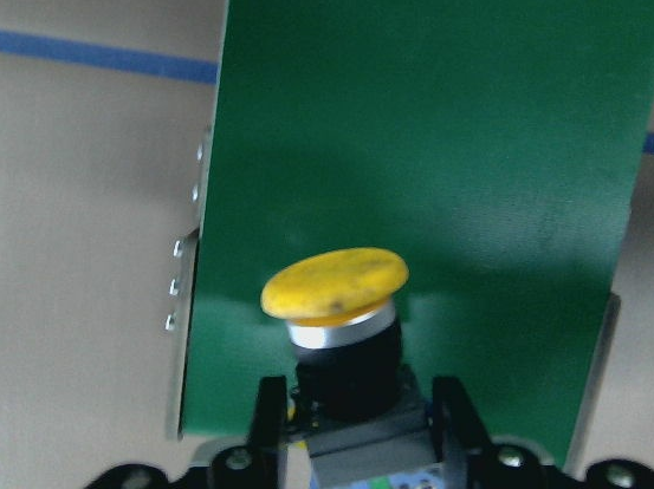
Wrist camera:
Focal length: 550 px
The real-world length of the yellow-capped button at [334, 287] comes to approximately 1.7 in.
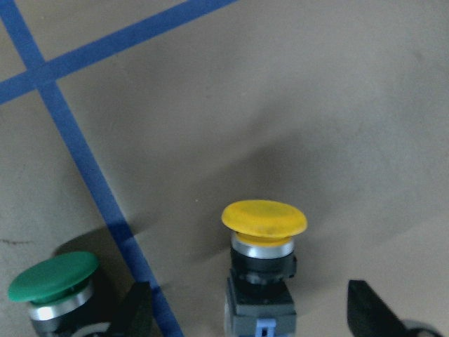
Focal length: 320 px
The real-world length of the yellow button at [275, 220] comes to approximately 1.6 in.
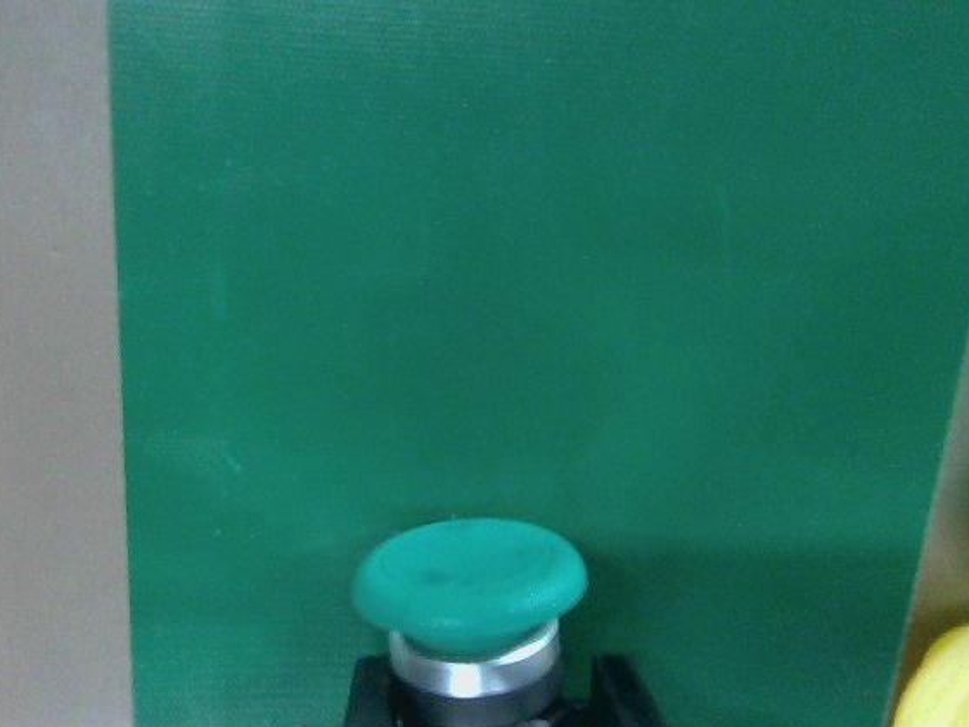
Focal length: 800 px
The real-world length of the green button at [462, 587] comes to approximately 1.6 in.
